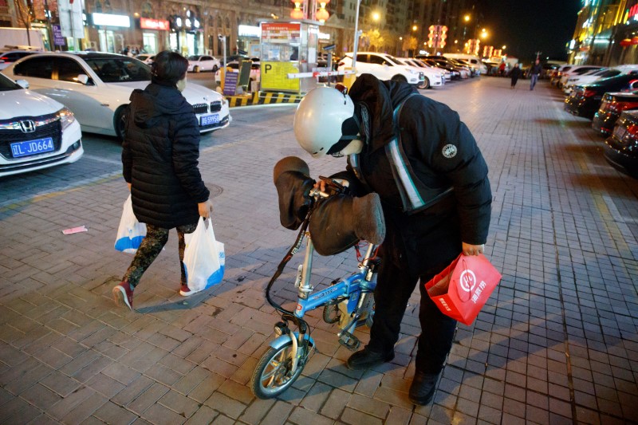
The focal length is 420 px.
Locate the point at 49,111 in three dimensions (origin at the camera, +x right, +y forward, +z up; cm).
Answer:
(-395, 613, 148)

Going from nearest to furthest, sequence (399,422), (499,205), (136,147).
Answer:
(399,422) → (136,147) → (499,205)

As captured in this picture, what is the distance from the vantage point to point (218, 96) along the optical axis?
29.6 feet

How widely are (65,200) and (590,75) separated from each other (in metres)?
25.7

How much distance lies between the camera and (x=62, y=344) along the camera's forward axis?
2.96 metres

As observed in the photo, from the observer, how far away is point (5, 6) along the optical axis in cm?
3653

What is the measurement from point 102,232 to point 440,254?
12.7 ft

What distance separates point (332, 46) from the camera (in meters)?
15.0

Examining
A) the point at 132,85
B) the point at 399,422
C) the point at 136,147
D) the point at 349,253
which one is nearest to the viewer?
the point at 399,422

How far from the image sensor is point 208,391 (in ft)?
8.60

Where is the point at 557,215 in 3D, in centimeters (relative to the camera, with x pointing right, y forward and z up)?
(331, 582, -4)

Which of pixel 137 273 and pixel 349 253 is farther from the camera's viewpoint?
pixel 349 253

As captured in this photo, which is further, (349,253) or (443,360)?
(349,253)

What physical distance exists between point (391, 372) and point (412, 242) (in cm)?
106

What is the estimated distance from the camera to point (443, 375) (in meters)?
2.85

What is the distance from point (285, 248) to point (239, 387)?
2.01 m

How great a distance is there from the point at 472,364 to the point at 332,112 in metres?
2.16

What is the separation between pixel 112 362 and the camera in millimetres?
2824

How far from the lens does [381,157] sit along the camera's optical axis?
2070 millimetres

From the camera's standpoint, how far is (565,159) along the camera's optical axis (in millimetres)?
9172

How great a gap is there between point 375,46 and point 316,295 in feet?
264

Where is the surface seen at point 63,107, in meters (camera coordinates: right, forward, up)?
(-3.98, 6.53, 1.64)

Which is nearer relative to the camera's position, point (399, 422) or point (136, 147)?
point (399, 422)
